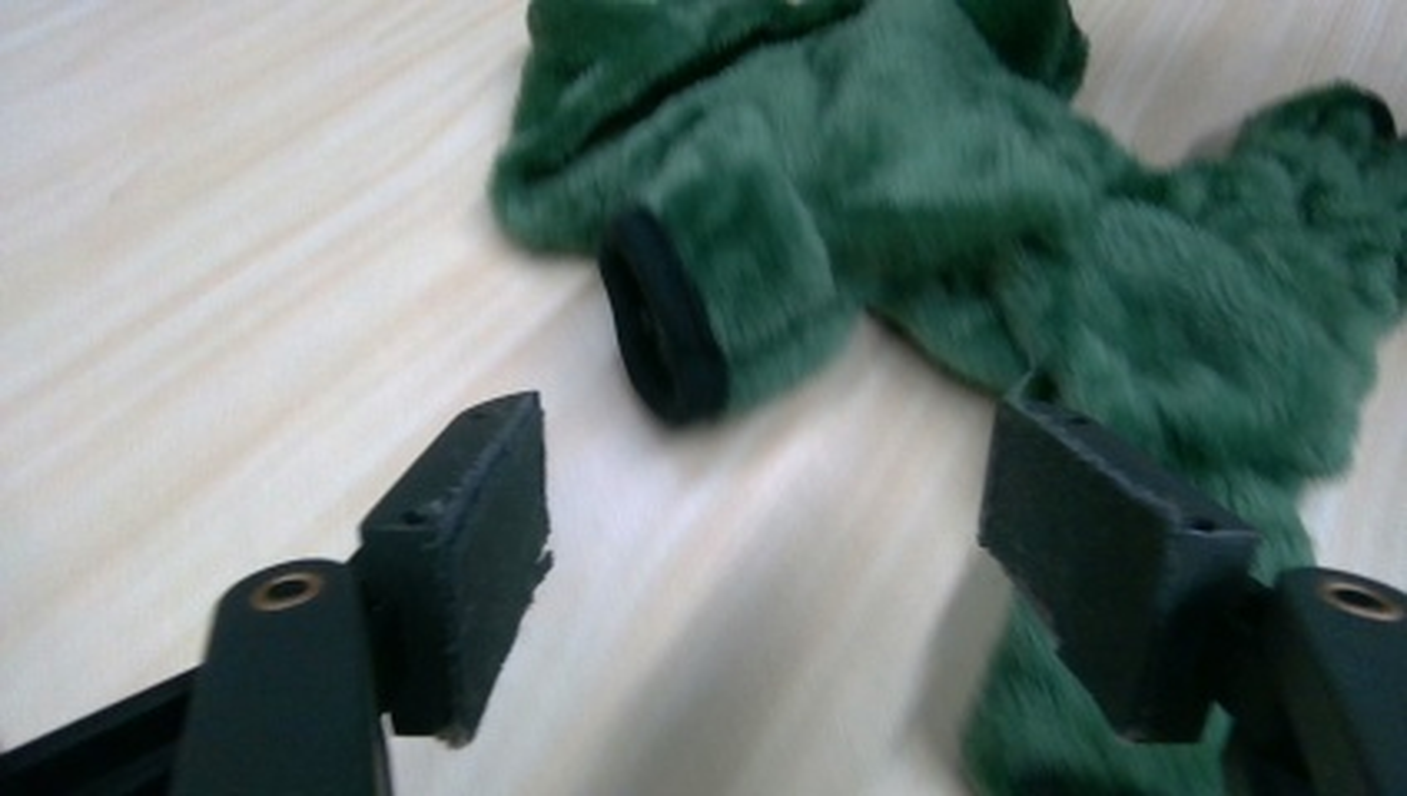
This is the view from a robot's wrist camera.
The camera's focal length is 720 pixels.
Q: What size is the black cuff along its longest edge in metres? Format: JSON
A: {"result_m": 0.046}
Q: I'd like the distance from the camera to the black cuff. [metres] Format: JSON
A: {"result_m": 0.150}
